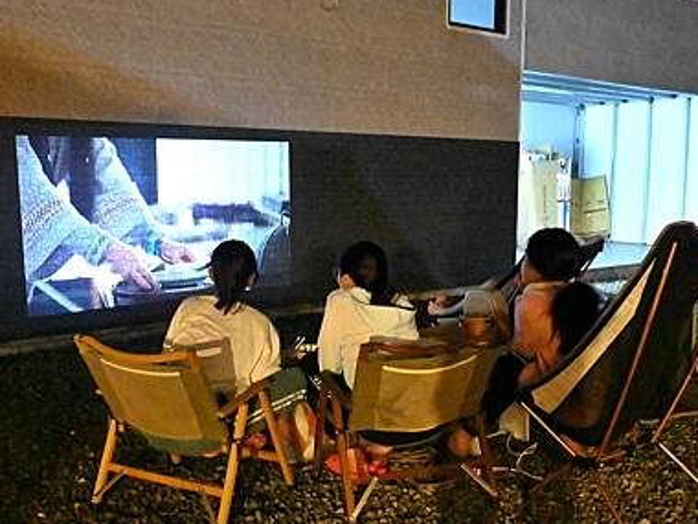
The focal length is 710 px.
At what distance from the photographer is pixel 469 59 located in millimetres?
8014

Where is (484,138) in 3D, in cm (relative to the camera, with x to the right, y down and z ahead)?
(156, -142, 828)

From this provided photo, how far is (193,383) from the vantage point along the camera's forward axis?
2.49 m

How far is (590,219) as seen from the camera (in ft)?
38.8

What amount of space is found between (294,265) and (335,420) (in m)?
4.16

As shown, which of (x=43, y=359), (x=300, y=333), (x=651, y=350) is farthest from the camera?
(x=300, y=333)

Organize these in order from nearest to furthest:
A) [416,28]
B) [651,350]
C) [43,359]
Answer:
[651,350] → [43,359] → [416,28]

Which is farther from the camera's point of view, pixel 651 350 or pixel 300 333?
pixel 300 333

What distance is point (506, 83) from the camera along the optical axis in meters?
8.39

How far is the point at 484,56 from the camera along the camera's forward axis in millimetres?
8141

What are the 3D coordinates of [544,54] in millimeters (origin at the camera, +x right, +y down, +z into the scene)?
(2370, -2517, 8721)

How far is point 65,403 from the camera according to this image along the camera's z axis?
13.5 ft

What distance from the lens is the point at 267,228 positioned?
265 inches

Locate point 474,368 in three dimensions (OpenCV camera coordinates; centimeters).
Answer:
(49, 41, 277)

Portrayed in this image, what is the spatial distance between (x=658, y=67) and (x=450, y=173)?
4.29 m

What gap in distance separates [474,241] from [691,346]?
5247 millimetres

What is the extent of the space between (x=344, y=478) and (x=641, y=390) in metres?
1.23

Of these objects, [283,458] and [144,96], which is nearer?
[283,458]

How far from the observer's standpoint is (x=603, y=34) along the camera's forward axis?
9.37 meters

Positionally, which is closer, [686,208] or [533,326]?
[533,326]

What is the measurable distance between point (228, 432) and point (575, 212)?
33.0 ft

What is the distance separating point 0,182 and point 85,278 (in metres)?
0.98

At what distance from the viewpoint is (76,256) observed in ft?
18.4
